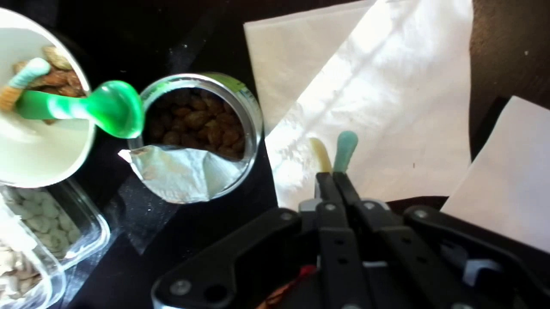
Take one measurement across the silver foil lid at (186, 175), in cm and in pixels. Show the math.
True size ≈ 6.4 cm
Edge pixels: (133, 170), (235, 181)
Size in the image = √((235 - 133)² + (181 - 170)²) = 103 px
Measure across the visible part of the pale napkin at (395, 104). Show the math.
True size ≈ 14.2 cm
Edge pixels: (294, 104), (468, 104)
Size in the image = 468 - 294 = 174 px
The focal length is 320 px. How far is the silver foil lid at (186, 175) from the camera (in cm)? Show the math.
Distance from the camera = focal length · true size / size in the image = 320 · 6.4 / 103 = 19.9 cm
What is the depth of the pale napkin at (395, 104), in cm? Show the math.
Distance from the camera = focal length · true size / size in the image = 320 · 14.2 / 174 = 26.1 cm
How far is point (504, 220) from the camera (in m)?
0.285
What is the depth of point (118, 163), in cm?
28.4
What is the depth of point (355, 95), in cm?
25.8
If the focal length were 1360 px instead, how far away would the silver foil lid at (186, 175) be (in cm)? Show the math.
Distance from the camera = focal length · true size / size in the image = 1360 · 6.4 / 103 = 84.5 cm
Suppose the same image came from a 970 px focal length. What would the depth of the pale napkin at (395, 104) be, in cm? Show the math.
Distance from the camera = focal length · true size / size in the image = 970 · 14.2 / 174 = 79.2 cm
